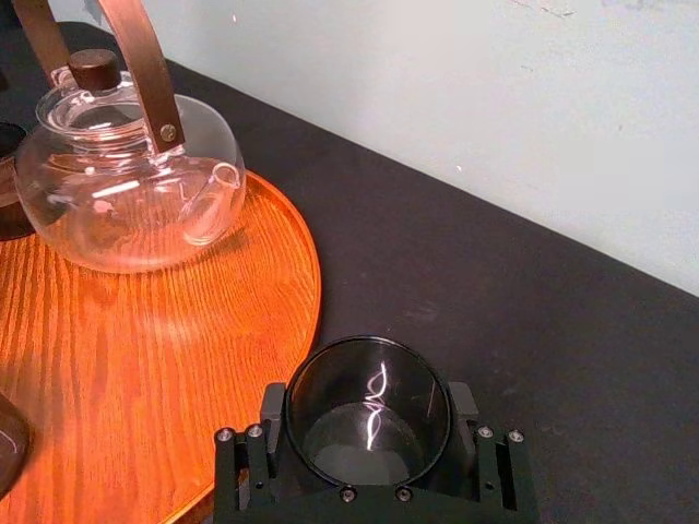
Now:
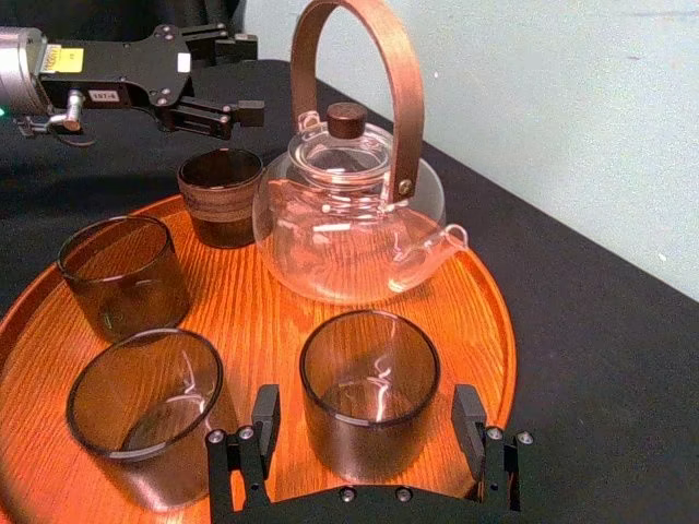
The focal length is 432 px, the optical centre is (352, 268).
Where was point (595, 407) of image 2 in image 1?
[401, 313]
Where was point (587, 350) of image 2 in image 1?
[394, 264]
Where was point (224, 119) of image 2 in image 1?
out of view
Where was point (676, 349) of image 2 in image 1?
[470, 246]
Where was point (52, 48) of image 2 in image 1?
out of view
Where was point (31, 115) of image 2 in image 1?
out of view
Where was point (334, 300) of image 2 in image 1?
[140, 268]
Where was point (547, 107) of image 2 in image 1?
[336, 37]
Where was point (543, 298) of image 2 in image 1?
[355, 225]
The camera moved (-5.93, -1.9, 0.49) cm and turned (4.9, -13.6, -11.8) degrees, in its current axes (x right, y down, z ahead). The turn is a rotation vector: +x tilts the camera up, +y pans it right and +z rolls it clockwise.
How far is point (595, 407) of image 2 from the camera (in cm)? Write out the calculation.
Same point in image 1: (401, 313)
Lens distortion: small
With the camera's turn undone = (401, 313) rotated by (-4.9, 13.6, 11.8) degrees = (495, 375)
Disparity in x = 495 − 595 = -100 px
Pixels from centre = 495 − 352 = 143 px
Depth = (focal length × move right − pixels from centre × move ahead) ÷ disparity = (432 × (-5.93) − 143 × 0.49) ÷ (-100) = (-2561.76 − 70.07) ÷ (-100) = -2631.83 ÷ (-100) = 26.3 cm
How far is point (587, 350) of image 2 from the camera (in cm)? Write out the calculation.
Same point in image 1: (394, 264)
Lens distortion: small
With the camera's turn undone = (394, 264) rotated by (-4.9, 13.6, 11.8) degrees = (498, 322)
Disparity in x = 498 − 587 = -89 px
Pixels from centre = 498 − 352 = 146 px
Depth = (focal length × move right − pixels from centre × move ahead) ÷ disparity = (432 × (-5.93) − 146 × 0.49) ÷ (-89) = (-2561.76 − 71.54) ÷ (-89) = -2633.3 ÷ (-89) = 29.6 cm
